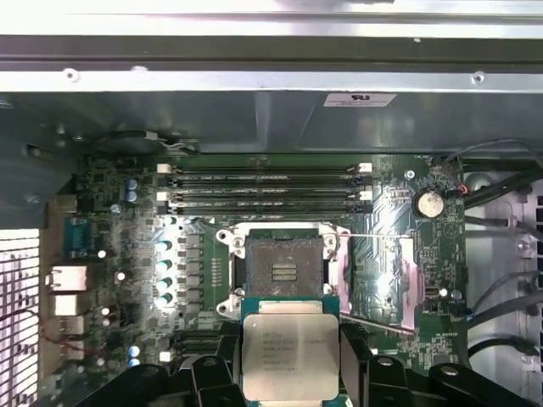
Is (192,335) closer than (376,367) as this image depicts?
No

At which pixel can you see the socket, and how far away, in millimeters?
[284, 271], 256 millimeters

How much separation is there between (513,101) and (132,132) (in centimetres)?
19.6

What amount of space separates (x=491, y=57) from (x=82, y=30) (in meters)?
0.138

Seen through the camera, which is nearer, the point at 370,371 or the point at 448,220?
the point at 370,371

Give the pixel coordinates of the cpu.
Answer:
(290, 357)

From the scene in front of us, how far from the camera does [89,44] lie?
0.110 m

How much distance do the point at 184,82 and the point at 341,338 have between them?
0.381 ft

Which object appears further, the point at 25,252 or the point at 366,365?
the point at 25,252

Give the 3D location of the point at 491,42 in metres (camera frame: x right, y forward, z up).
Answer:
(0.075, 0.114, 0.056)

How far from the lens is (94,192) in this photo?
259 millimetres

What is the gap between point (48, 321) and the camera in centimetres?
22.6

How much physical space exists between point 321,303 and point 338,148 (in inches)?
5.49

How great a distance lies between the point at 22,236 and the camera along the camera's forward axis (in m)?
0.206

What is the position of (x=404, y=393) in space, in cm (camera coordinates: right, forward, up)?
(3.6, 9.0, -5.0)

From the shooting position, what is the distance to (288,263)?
257 millimetres

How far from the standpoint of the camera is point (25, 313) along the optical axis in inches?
8.11

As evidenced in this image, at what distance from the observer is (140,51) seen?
0.362 ft

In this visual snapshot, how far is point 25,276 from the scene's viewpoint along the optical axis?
0.208 meters
